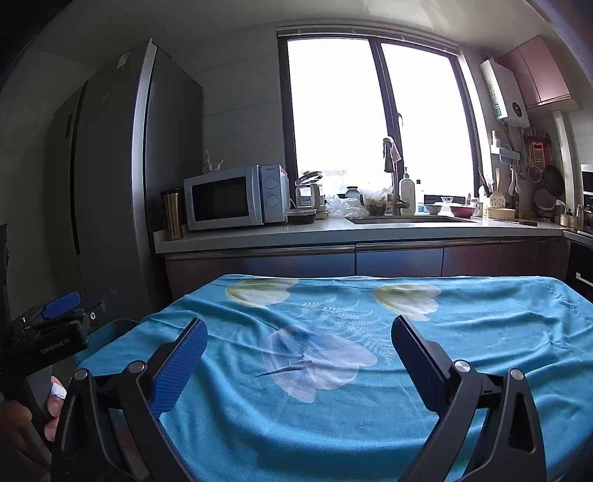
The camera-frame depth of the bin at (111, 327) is 41.9cm.
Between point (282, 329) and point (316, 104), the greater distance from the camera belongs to point (316, 104).
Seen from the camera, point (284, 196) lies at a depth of 95.1cm.
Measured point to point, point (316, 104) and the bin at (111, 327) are 152.8cm apart.
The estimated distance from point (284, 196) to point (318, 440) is 90.8cm.
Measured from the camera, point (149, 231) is 75.6cm away.
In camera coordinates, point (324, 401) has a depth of 19.2cm.
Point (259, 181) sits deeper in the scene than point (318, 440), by 73.9cm.
